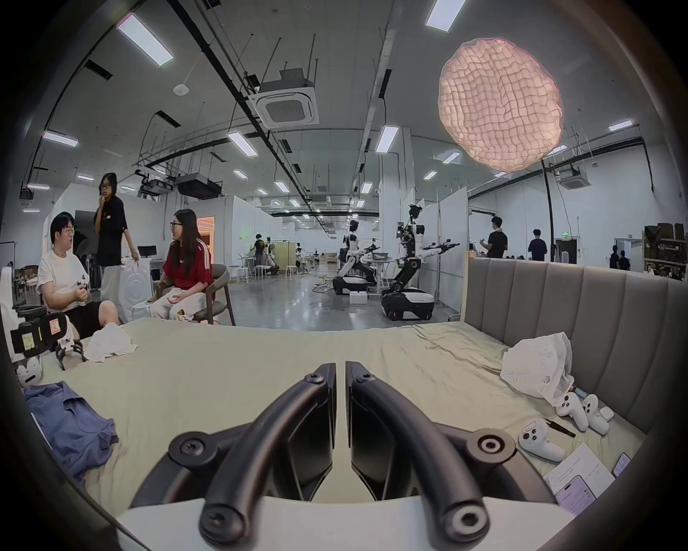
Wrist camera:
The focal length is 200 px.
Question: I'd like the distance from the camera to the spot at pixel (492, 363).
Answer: About 525 millimetres.

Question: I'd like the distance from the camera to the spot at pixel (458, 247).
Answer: About 2541 millimetres.

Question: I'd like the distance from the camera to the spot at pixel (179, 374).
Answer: About 445 millimetres.

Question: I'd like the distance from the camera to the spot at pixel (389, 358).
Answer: About 663 millimetres.

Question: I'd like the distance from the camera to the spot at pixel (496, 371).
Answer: About 480 millimetres.

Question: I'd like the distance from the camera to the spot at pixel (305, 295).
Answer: About 4142 millimetres.

